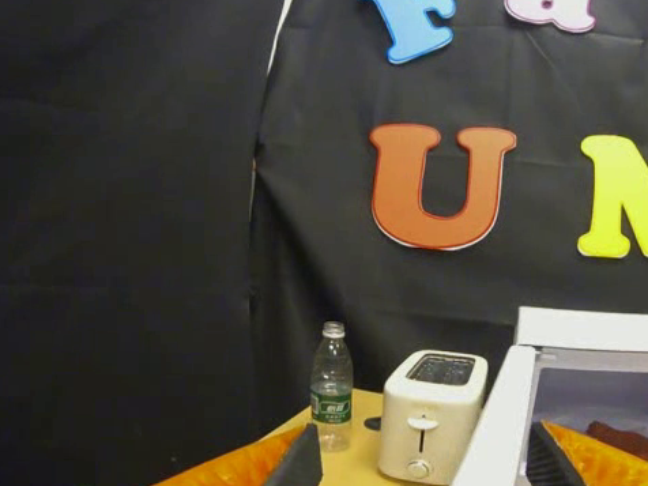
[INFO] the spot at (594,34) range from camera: 75.1cm
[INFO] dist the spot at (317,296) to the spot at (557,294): 50.7cm
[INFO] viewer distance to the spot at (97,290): 71.7cm
